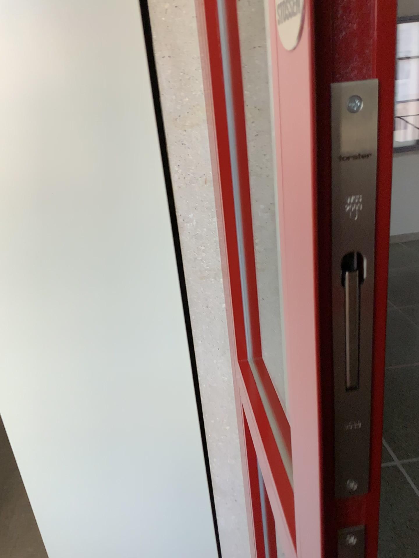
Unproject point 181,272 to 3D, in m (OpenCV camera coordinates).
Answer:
(-0.07, 0.00, 1.13)

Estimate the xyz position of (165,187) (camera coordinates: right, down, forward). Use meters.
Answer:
(-0.09, -0.19, 1.02)

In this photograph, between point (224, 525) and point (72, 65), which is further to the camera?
point (224, 525)

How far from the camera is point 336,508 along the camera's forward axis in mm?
408

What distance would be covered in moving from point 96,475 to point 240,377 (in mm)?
685

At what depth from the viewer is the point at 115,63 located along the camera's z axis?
3.07ft

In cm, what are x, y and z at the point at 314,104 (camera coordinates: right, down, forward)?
(6, -10, 28)

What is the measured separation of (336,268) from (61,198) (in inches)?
32.6

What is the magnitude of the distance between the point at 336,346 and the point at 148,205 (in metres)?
0.77

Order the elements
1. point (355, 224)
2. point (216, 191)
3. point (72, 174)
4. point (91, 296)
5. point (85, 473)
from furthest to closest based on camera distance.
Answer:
point (85, 473) → point (91, 296) → point (72, 174) → point (216, 191) → point (355, 224)

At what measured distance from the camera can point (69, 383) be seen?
3.88ft

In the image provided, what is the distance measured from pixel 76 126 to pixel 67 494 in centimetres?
100

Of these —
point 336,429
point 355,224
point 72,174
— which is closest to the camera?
point 355,224

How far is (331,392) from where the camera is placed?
13.5 inches

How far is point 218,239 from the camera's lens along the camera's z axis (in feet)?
2.94

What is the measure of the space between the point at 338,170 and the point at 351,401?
0.19m

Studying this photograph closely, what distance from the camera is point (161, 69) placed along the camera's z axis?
838 millimetres

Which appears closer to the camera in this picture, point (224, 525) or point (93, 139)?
point (93, 139)

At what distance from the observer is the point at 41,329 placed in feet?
3.69

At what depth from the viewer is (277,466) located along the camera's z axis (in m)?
0.71

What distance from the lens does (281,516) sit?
2.47 ft

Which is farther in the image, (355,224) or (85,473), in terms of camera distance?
(85,473)

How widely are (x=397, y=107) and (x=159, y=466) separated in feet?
7.07
